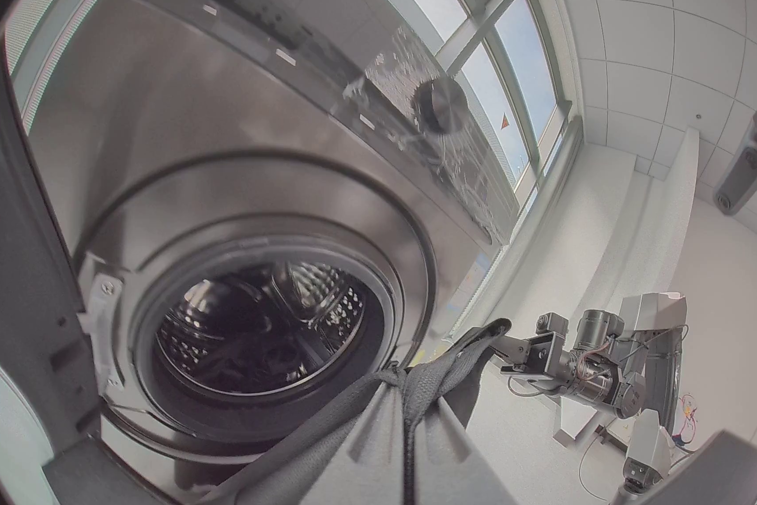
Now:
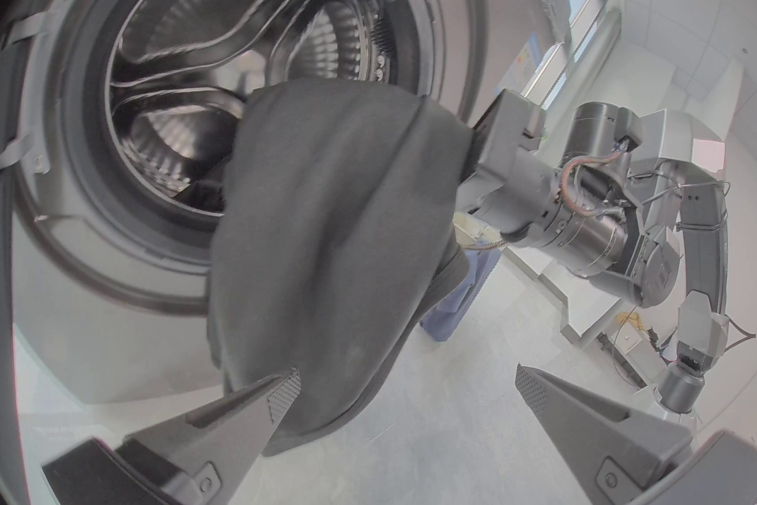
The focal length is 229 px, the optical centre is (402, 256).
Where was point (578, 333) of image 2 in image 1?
[572, 435]
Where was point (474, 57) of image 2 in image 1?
[428, 294]
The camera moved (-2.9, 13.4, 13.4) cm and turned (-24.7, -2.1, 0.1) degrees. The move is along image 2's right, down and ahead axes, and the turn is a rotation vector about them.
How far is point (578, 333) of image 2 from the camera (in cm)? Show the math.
Match in image 1: (572, 435)
Lens distortion: too large to triangulate
Depth ≈ 136.2 cm
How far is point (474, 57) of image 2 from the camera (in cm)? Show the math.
Match in image 1: (428, 294)
Lens distortion: too large to triangulate
Depth ≈ 20.1 cm
